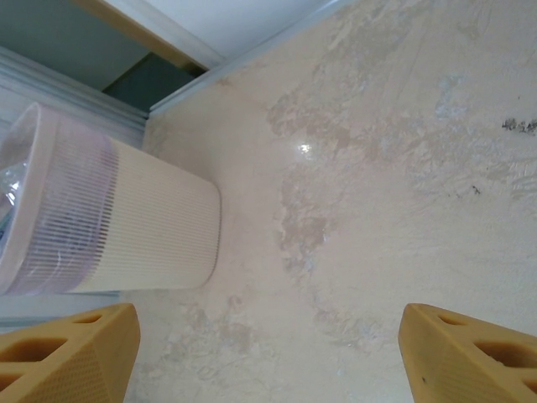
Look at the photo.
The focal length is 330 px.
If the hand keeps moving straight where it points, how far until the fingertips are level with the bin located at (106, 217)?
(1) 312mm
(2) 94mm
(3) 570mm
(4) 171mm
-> (1) 312mm
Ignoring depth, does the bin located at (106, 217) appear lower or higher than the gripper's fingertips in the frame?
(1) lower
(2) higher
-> (2) higher
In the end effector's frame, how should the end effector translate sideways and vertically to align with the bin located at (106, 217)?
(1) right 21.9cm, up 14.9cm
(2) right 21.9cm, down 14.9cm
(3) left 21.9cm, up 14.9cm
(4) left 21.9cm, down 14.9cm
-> (4) left 21.9cm, down 14.9cm
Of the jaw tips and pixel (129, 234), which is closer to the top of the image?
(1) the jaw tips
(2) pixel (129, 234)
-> (2) pixel (129, 234)
